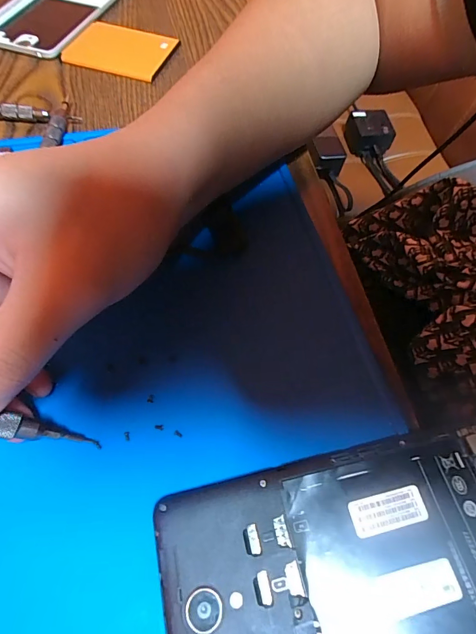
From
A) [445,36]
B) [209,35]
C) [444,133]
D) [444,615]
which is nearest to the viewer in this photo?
[444,615]

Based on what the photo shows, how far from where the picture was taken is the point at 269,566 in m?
0.131

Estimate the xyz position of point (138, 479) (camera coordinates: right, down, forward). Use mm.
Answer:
(-42, 68, 150)

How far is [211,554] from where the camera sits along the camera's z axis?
0.432 feet

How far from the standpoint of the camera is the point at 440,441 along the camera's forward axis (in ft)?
0.525

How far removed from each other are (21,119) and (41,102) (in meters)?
0.028

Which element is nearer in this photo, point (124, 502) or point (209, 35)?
point (124, 502)

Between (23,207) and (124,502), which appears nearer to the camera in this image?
(23,207)

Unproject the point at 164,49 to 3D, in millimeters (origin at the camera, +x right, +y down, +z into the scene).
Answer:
(-64, -231, 303)

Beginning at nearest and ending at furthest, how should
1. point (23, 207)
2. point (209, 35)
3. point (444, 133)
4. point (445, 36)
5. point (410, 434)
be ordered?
1. point (23, 207)
2. point (410, 434)
3. point (445, 36)
4. point (209, 35)
5. point (444, 133)

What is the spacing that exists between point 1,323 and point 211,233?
126mm

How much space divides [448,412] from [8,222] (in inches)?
15.30

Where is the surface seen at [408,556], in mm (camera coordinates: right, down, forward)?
(65, 91, 141)

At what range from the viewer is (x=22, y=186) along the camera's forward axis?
11.1 cm

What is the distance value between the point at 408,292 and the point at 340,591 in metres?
0.362

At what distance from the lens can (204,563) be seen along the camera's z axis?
5.13 inches

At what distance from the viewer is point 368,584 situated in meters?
0.136

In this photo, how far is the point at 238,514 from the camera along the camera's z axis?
0.139 m

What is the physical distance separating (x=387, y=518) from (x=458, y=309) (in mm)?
276

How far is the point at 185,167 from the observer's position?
145mm

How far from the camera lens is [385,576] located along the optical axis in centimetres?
13.7

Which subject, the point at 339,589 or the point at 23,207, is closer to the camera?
the point at 23,207

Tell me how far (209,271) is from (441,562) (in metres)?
0.163
